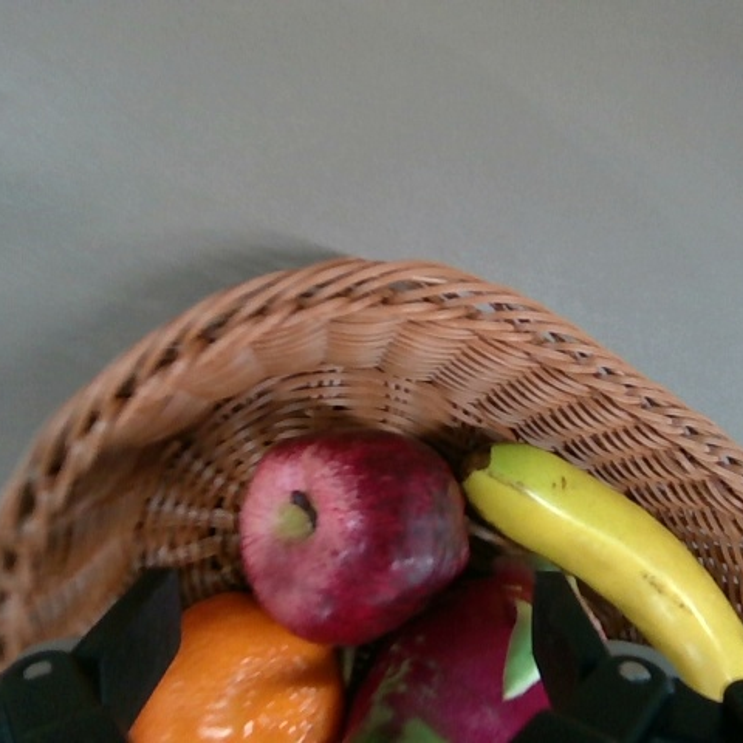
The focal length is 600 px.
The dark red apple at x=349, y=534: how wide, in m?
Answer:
about 0.077 metres
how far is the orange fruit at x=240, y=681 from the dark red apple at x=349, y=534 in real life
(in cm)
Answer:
about 6.1 centimetres
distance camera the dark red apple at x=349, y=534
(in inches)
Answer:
about 7.0 inches
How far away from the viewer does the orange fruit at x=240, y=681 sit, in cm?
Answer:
about 18.7 centimetres
